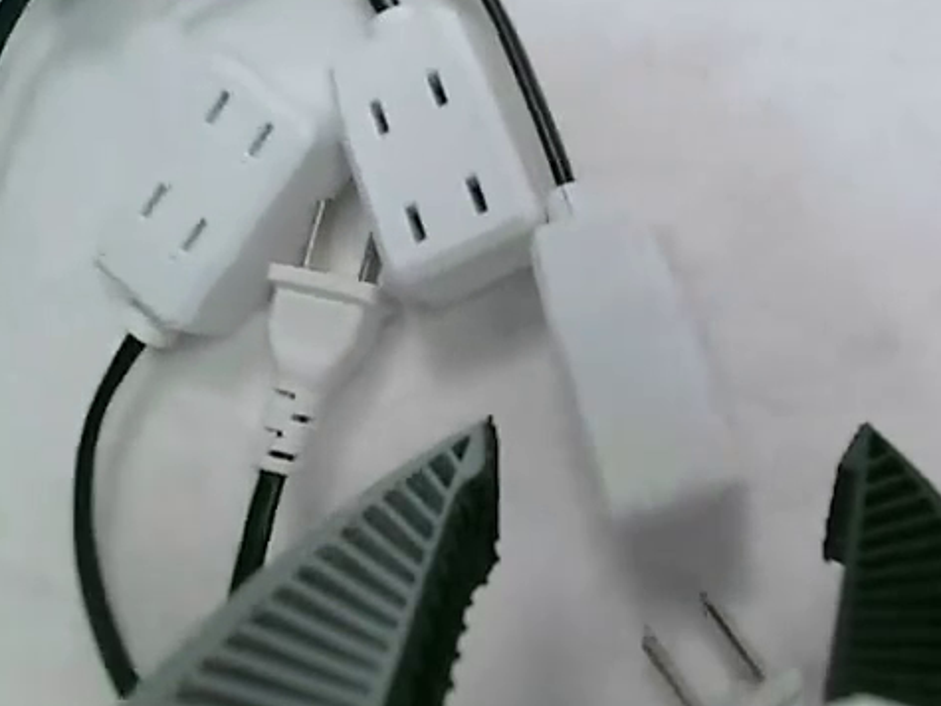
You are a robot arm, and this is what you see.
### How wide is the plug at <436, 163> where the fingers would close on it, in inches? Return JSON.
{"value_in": 1.0}

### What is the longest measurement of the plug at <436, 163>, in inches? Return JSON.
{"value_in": 1.9}

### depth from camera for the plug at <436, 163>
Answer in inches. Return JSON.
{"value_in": 5.8}

